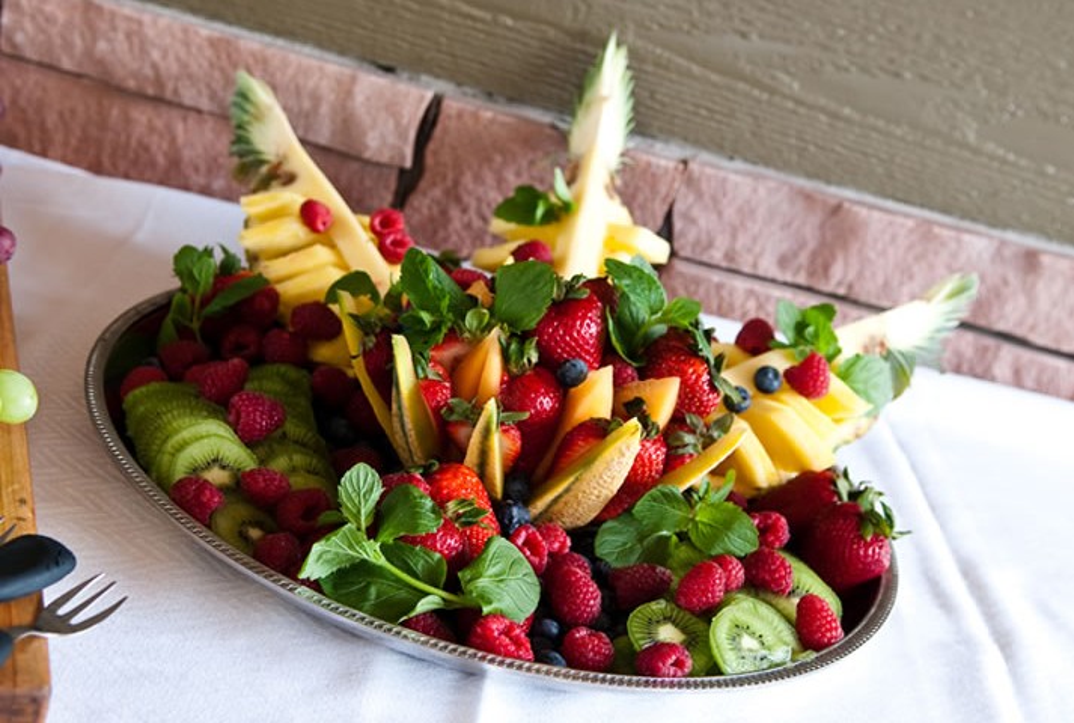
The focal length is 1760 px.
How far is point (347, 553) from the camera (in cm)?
83.7
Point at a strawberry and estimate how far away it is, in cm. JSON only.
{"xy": [538, 410], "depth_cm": 93.4}
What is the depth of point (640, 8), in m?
1.350
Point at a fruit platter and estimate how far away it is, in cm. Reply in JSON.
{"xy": [514, 428], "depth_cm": 92.6}
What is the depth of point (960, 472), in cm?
122.4
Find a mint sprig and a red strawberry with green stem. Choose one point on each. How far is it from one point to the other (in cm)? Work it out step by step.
Mint sprig: at (405, 564), depth ≈ 85.1 cm
Red strawberry with green stem: at (851, 539), depth ≈ 96.9 cm
Difference in the image plane ≈ 23.7 cm
Depth difference = 96.9 − 85.1 = 11.8 cm
Straight-line distance = √(difference in the image plane² + depth difference²) = √(23.7² + 11.8²) = 26.5 cm
